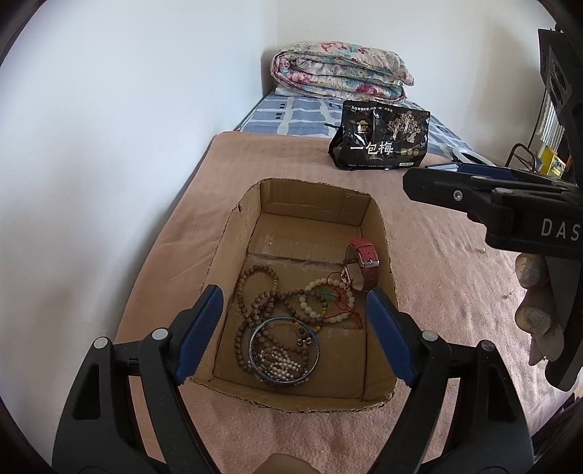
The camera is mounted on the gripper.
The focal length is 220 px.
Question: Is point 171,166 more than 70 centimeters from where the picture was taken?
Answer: no

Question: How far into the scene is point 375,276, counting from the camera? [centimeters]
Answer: 22.2

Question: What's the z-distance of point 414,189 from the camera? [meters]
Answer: 0.109

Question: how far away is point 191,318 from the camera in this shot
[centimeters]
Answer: 8.2

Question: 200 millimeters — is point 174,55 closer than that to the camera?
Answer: no

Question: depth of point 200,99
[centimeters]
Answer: 41.5

